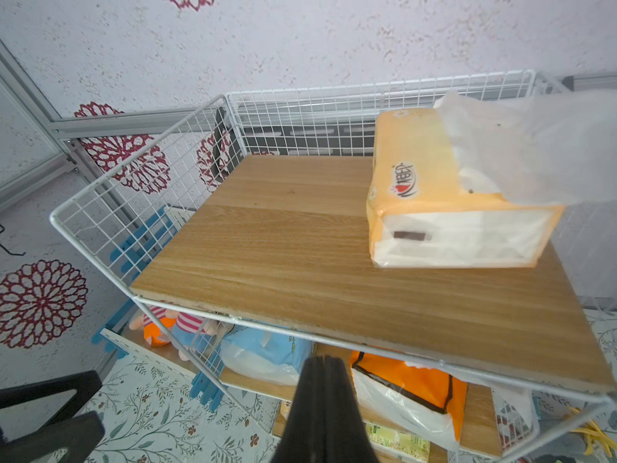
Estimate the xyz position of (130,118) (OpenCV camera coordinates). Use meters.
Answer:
(-0.328, -0.196, 0.495)

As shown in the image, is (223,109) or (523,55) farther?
(223,109)

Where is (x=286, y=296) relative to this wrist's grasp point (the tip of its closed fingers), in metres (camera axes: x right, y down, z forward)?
(-0.021, -0.009, 0.080)

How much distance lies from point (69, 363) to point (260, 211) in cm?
73.1

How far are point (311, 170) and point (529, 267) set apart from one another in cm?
20.4

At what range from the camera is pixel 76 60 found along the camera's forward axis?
48.0 cm

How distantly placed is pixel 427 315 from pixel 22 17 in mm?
726

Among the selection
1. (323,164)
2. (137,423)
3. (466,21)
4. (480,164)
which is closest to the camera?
(480,164)

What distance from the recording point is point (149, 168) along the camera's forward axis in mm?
625

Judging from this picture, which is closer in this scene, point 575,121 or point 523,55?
point 575,121

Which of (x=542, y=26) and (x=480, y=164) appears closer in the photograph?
(x=480, y=164)

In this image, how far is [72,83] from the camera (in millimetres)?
513

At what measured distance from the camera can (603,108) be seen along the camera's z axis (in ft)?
0.41

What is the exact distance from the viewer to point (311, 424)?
6.5cm

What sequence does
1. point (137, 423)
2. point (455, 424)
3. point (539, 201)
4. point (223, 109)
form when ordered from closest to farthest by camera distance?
point (539, 201) < point (455, 424) < point (223, 109) < point (137, 423)

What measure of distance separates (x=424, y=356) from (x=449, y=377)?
105mm

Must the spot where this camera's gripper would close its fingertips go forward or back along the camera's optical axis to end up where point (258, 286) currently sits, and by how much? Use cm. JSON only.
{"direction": "forward", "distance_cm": 9.0}

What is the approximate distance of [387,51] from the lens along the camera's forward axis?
1.154ft

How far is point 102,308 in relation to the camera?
2.349ft

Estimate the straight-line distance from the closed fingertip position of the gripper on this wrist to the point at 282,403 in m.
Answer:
0.46

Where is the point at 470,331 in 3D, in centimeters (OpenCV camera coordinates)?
(8.9, 5.1, 13.8)

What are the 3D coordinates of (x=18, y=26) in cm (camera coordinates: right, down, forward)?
(-49.3, -32.6, 46.3)

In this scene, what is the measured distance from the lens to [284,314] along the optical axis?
0.546 feet

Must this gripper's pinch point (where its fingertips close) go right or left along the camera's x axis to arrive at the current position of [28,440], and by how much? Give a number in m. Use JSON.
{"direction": "left", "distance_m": 0.152}

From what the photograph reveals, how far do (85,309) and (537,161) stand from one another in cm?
89.5

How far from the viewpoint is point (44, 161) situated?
1.903 ft

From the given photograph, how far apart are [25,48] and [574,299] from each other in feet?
2.68
